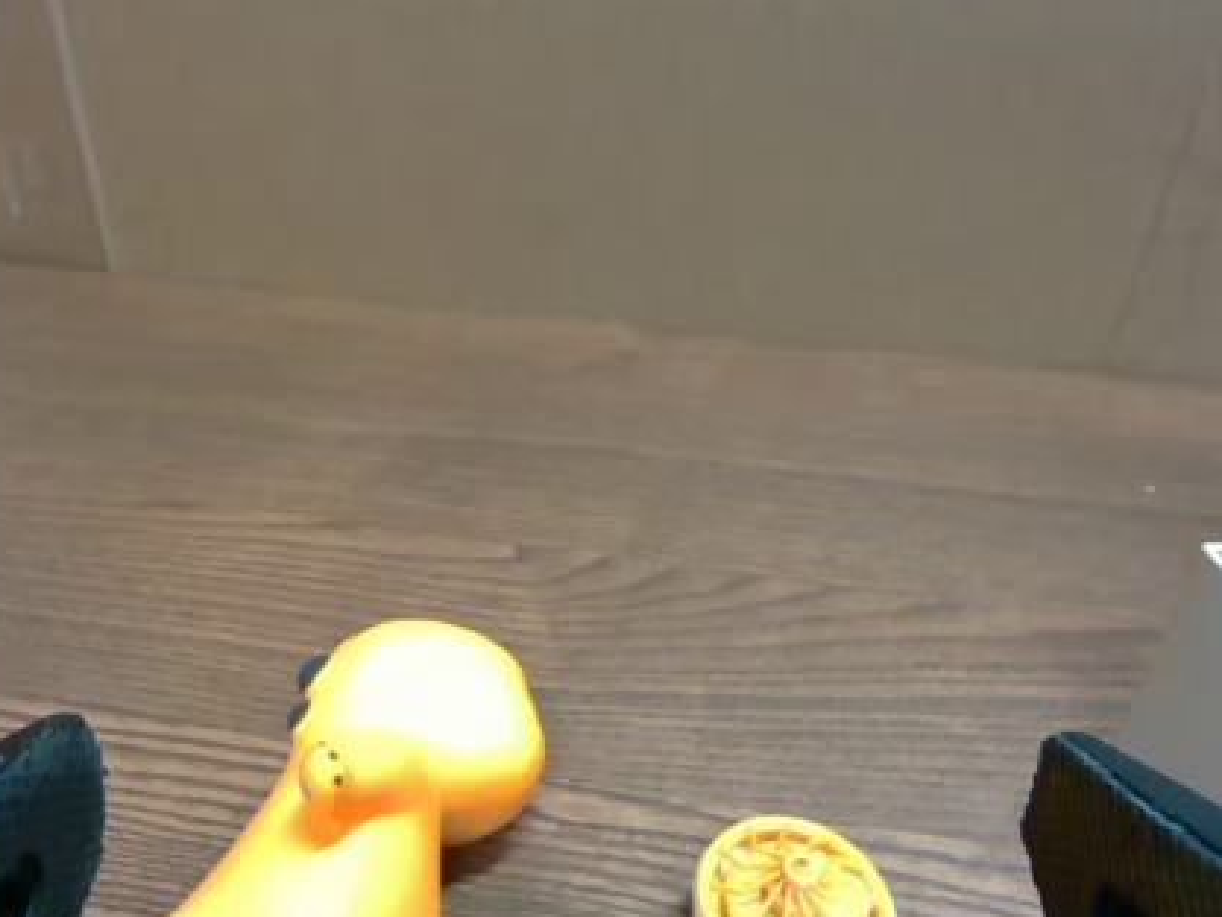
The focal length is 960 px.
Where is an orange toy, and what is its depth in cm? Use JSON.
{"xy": [414, 760], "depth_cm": 23.1}
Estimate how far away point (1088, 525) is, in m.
0.441
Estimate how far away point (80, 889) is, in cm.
9.2
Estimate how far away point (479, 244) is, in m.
0.607
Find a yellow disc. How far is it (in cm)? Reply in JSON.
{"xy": [786, 883], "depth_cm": 24.8}
